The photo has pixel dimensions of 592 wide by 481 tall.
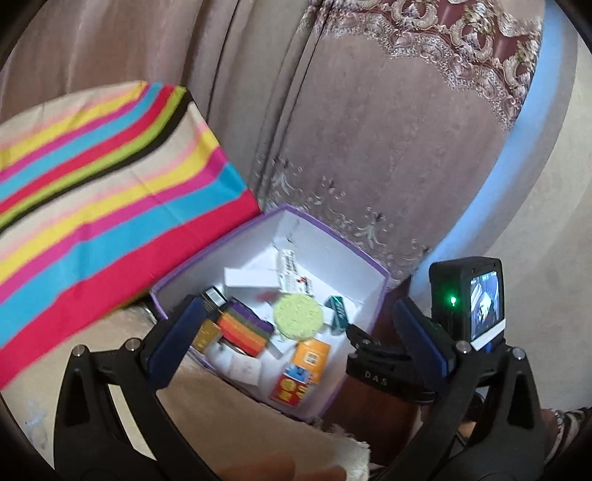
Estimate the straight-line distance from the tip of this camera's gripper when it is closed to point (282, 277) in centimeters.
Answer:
28.0

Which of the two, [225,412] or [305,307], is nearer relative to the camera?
[225,412]

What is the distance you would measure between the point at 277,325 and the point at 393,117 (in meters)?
0.849

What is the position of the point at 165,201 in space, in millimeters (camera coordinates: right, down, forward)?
(-236, -55, 352)

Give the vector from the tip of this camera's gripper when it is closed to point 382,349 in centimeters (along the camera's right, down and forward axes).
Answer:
(7.1, 6.5, 3.7)

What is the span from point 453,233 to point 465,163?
1.116 ft

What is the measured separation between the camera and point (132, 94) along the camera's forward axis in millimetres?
445

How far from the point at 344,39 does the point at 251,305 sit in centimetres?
100.1

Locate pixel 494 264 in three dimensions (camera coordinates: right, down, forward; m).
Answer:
(0.157, 0.026, 0.132)

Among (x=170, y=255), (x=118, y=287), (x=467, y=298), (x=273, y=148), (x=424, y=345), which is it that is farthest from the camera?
(x=273, y=148)

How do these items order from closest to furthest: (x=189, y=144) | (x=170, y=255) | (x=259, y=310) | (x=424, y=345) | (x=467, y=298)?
1. (x=424, y=345)
2. (x=467, y=298)
3. (x=170, y=255)
4. (x=259, y=310)
5. (x=189, y=144)

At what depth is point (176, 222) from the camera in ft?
1.072

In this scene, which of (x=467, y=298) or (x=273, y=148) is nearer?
(x=467, y=298)

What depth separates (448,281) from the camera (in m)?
0.122

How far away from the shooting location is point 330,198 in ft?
3.524

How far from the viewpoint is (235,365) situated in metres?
0.259

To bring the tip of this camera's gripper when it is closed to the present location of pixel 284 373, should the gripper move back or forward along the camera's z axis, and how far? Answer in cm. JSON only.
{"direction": "forward", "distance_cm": 13.0}

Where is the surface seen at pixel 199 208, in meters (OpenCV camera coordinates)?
(-0.174, -0.043, 0.370)

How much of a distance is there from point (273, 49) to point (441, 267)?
3.230 ft

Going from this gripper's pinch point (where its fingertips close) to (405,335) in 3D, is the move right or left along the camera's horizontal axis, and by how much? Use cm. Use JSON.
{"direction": "right", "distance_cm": 5.0}

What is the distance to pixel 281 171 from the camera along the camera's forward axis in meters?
1.079

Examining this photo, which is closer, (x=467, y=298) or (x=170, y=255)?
(x=467, y=298)

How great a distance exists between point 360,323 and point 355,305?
3.28 inches

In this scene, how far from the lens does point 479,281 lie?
117mm

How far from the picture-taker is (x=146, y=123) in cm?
43.7

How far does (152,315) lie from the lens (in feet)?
0.814

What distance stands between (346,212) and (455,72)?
81.4 cm
